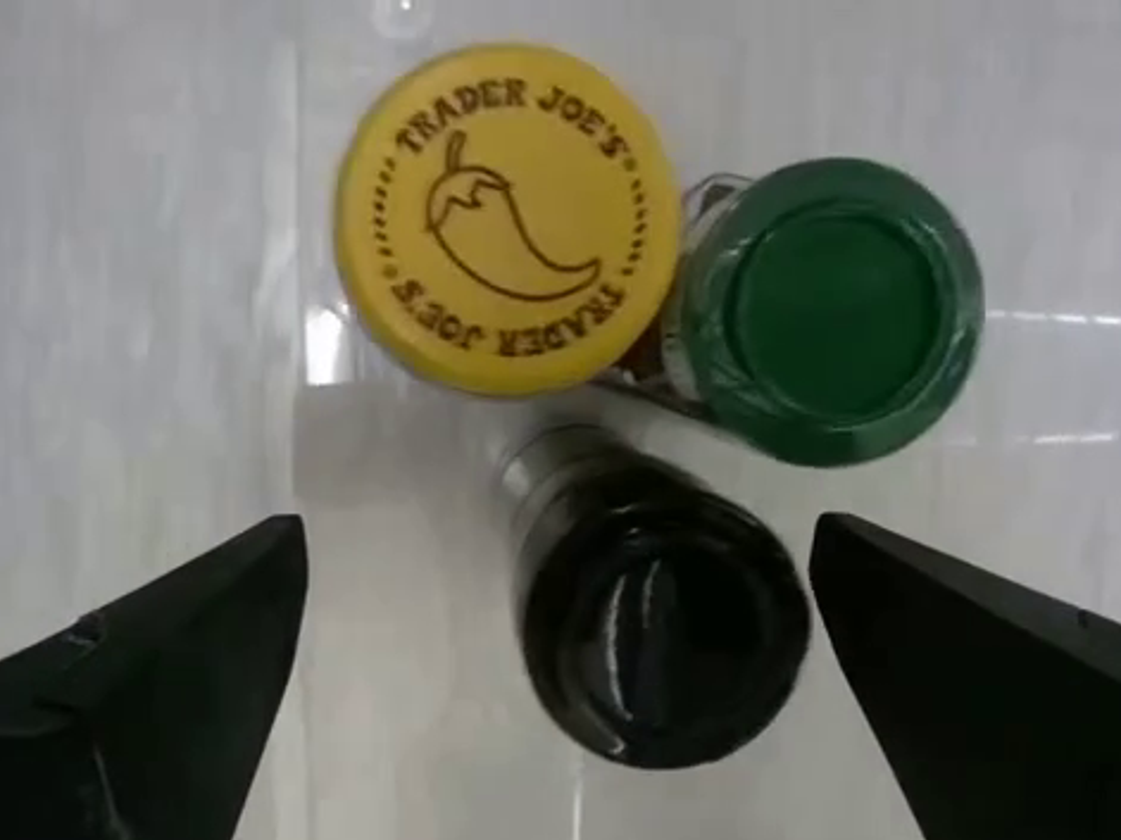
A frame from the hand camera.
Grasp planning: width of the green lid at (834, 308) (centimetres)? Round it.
4 cm
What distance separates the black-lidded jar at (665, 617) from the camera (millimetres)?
115 mm
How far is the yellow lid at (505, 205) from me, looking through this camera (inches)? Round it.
4 in
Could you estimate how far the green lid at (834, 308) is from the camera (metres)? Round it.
0.11 m
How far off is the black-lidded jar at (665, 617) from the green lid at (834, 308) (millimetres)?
51 mm
